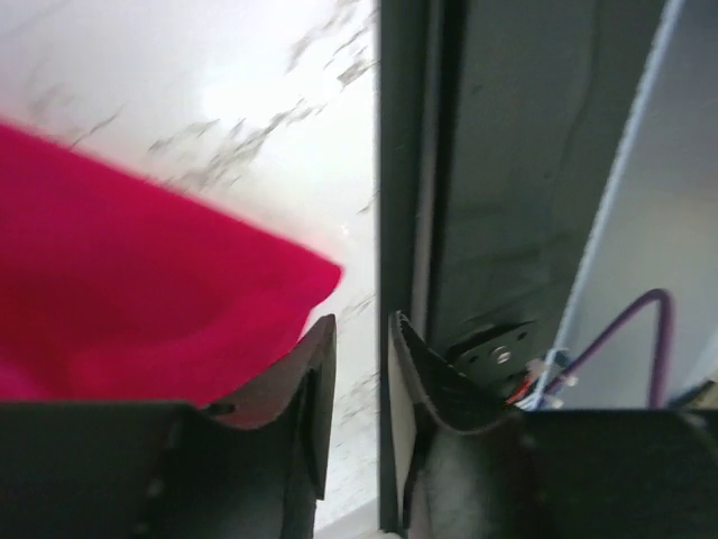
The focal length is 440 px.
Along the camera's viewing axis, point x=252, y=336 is 17.4 centimetres out.
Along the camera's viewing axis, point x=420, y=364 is 10.1 centimetres out.
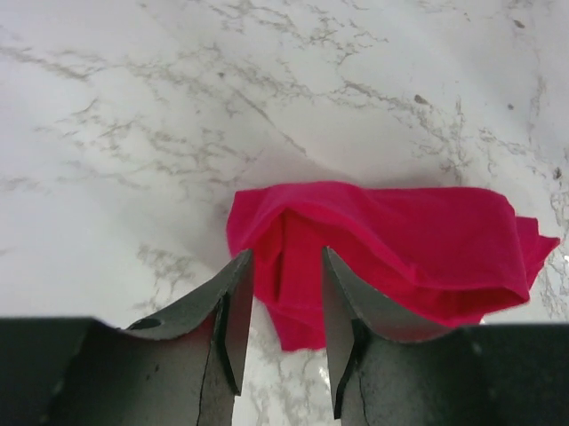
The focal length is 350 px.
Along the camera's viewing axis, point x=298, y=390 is 31.4 centimetres out.
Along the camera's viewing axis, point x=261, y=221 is 21.1 centimetres out.
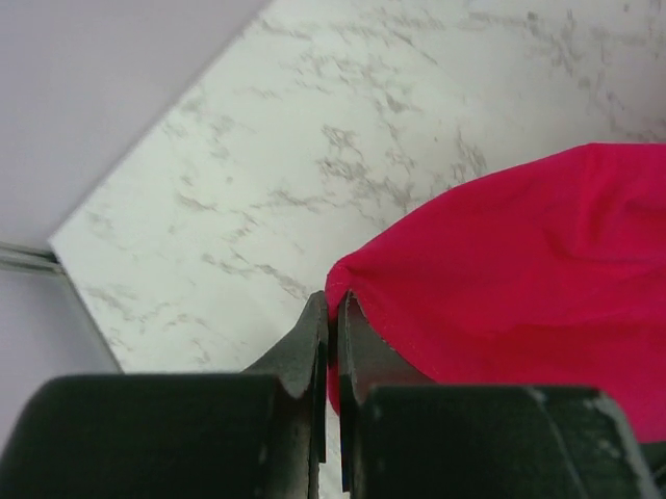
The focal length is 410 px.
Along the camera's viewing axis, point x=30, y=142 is 52.7 centimetres out.
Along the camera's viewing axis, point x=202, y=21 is 56.1 centimetres out.
